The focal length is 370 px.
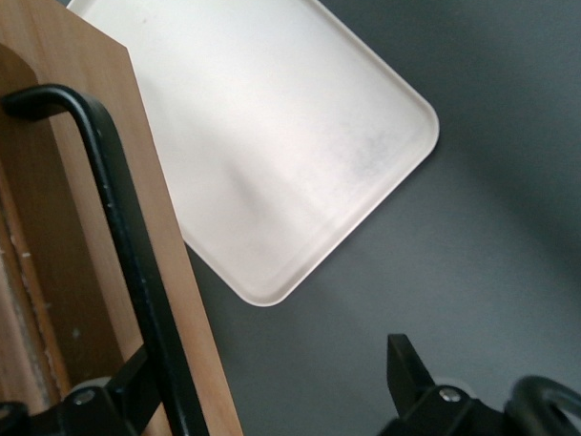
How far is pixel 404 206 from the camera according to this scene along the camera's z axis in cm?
36.8

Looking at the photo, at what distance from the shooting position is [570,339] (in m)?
0.353

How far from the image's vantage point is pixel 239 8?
0.374 meters

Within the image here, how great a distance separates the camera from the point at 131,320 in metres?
0.167

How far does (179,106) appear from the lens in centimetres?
39.5

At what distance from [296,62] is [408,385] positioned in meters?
0.337

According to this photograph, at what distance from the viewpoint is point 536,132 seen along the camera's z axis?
340 millimetres

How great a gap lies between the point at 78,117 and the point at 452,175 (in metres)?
0.328

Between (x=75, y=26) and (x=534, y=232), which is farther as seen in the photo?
(x=534, y=232)

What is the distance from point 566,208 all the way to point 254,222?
307 mm

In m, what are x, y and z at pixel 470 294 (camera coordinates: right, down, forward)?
(0.182, 0.077, 0.366)

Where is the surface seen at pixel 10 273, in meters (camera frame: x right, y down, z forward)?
(-0.088, 0.017, 0.116)

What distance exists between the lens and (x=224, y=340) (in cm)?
41.9

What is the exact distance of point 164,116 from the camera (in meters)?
0.399

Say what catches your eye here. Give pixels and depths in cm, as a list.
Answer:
- handle bar (133, 244): 12.1 cm

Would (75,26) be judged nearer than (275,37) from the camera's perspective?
Yes

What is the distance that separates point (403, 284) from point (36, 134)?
1.093ft
